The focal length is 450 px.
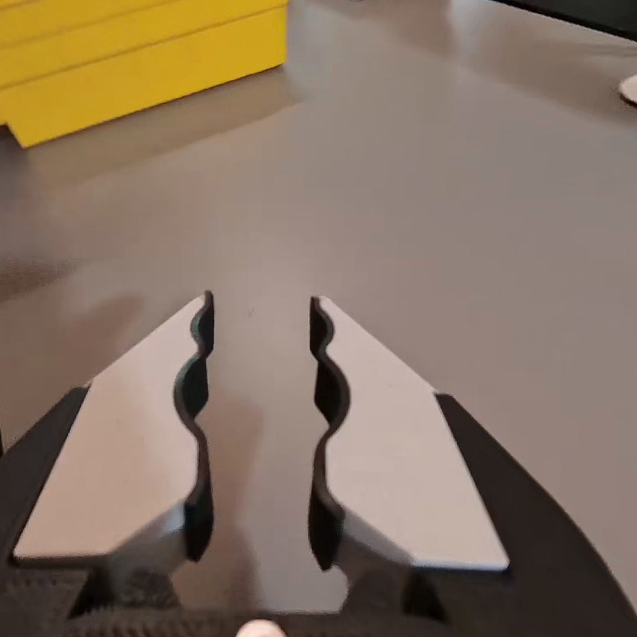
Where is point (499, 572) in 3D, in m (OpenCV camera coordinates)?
(0.024, 0.035, 0.064)

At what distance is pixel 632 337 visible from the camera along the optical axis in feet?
0.774

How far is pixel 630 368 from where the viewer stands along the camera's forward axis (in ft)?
0.735

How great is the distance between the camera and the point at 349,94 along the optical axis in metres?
0.419

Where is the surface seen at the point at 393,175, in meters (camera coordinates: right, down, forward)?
(0.048, -0.099, 0.333)

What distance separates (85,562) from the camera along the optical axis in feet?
0.188

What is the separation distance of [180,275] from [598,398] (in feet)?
0.729

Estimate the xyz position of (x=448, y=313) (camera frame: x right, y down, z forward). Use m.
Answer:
(0.065, -0.001, 0.247)

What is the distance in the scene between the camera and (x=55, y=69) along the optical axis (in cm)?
34.9

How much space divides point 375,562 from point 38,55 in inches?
16.81

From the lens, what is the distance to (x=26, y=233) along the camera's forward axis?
300mm

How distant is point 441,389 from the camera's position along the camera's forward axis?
8.51 inches

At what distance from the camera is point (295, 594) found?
0.158m

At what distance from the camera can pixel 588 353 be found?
0.229 meters
